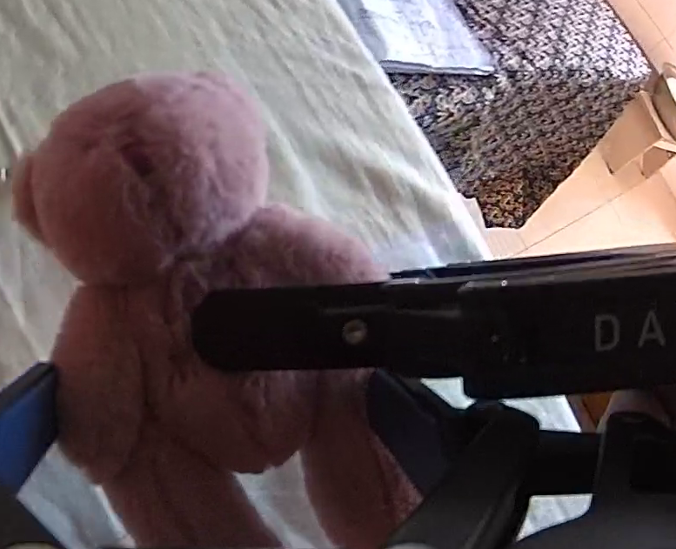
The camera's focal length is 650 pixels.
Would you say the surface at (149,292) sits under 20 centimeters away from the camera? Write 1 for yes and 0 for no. 1
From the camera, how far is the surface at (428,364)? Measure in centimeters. About 11.6 centimeters
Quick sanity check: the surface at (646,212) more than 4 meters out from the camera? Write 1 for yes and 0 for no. 0
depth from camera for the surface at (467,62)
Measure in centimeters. About 63.8 centimeters
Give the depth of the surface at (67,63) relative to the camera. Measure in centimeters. About 25.3 centimeters
